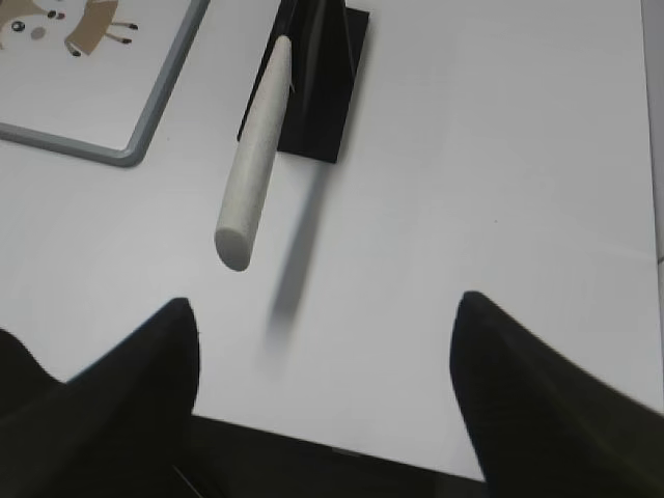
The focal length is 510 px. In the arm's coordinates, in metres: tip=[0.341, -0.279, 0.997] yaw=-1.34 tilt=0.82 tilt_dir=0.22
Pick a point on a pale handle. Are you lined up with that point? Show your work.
Pale handle: at (247, 184)
Spot straight below the gripper: (322, 401)
Offset right in the picture ~ -0.036 m
Offset up in the picture ~ 0.092 m
Picture right, in the arm's axes = (cos(yaw), sin(yaw)) = (cos(-1.34), sin(-1.34)) = (0.229, -0.973)
Picture up, in the arm's axes = (-sin(yaw), cos(yaw)) = (0.973, 0.229)
Move = offset right * picture right + offset up * picture up = -0.036 * (0.229, -0.973) + 0.092 * (0.973, 0.229) = (0.081, 0.056) m
Goal = tip + move = (0.341, -0.279) + (0.081, 0.056) = (0.422, -0.223) m
Length of the move = sqrt(0.081**2 + 0.056**2) = 0.098 m
Lined up (within 0.02 m)? 0.098 >= 0.02, so no
